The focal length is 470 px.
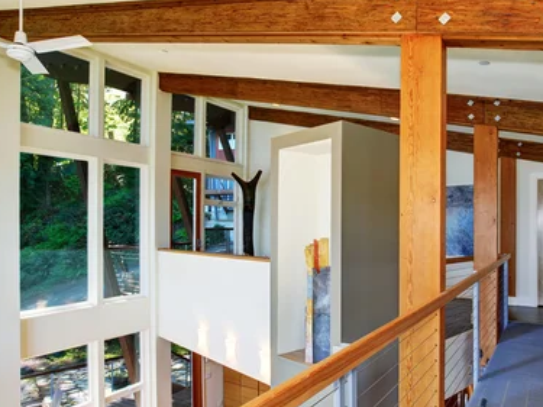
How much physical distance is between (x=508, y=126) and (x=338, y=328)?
2.75 metres

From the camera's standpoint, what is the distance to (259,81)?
6.45 metres

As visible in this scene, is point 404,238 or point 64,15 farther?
point 64,15

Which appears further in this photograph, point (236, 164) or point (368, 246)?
point (236, 164)

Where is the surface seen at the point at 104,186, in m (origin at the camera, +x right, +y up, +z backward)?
(-2.29, 0.23, -6.63)

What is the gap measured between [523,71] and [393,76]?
4.14 ft

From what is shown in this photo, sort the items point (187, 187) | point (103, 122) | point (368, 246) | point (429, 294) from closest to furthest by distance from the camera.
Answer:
point (429, 294) < point (368, 246) < point (103, 122) < point (187, 187)

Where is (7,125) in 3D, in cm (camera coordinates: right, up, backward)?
(-284, 84, -529)

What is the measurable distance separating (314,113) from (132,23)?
4287 mm

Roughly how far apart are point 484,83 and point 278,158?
6.61ft

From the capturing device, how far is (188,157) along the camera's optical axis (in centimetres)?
791

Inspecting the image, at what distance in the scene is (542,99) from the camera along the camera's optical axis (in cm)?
435

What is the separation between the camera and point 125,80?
22.8 feet

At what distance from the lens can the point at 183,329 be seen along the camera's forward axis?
6.54 meters

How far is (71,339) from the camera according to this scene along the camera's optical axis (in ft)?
19.8

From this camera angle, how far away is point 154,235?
7092mm

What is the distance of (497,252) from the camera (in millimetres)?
4739

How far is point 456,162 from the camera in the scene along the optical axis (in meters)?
8.24

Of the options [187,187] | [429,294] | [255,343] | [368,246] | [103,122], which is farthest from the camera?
[187,187]

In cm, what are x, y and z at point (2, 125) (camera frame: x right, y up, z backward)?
(-287, 83, -523)

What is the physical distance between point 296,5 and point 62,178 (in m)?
4.13

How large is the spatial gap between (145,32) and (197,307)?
3.55m

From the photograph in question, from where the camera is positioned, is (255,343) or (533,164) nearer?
(255,343)
